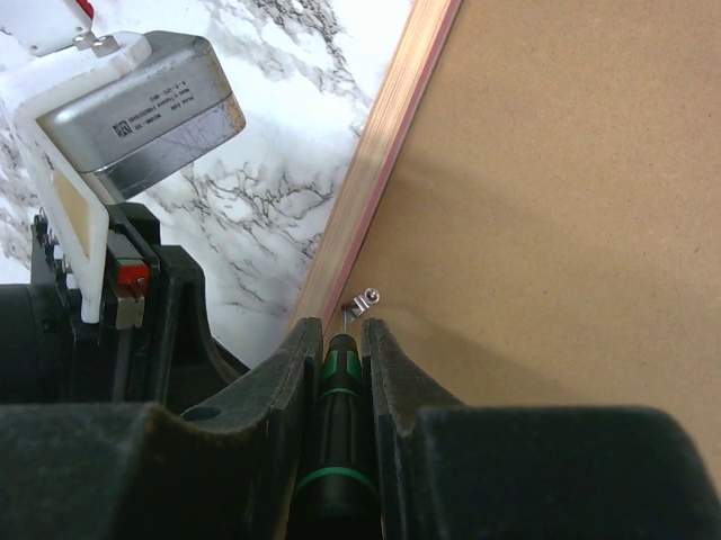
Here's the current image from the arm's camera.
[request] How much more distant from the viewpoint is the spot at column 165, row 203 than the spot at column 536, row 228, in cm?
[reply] 8.2 cm
